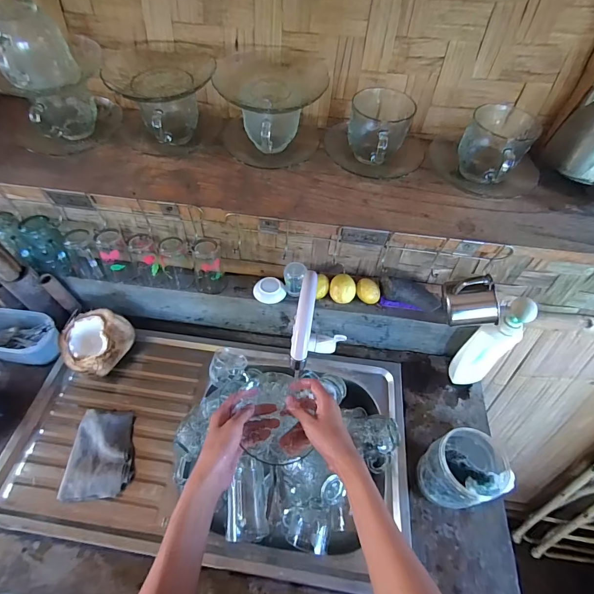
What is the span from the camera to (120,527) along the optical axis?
596 millimetres

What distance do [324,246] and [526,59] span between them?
16.22 inches

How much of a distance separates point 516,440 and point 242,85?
1146mm

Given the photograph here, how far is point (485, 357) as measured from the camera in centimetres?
69.0

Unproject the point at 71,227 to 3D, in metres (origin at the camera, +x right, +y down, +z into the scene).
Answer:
(-0.498, -0.155, 0.737)

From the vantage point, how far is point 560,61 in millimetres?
451

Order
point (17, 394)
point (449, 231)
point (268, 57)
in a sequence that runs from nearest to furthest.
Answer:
1. point (449, 231)
2. point (268, 57)
3. point (17, 394)

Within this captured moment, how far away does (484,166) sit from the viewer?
0.471 m

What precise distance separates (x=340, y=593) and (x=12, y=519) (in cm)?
56.6

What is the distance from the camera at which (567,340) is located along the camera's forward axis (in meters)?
0.798

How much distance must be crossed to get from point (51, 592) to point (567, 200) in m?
0.952

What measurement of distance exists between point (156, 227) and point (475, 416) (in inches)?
30.38

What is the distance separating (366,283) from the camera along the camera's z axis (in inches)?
28.21

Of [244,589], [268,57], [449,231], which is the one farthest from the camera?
[244,589]

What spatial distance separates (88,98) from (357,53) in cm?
37.1

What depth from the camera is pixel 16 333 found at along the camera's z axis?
76.7cm

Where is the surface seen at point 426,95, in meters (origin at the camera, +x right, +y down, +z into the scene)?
(0.182, -0.288, 0.493)

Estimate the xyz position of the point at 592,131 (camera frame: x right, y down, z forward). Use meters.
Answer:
(0.368, -0.208, 0.444)

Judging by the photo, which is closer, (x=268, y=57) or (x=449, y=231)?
(x=449, y=231)

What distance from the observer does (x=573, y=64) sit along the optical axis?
0.452 m

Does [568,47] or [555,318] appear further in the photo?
[555,318]

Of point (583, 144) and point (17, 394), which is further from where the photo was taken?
point (17, 394)

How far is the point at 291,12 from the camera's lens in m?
0.439
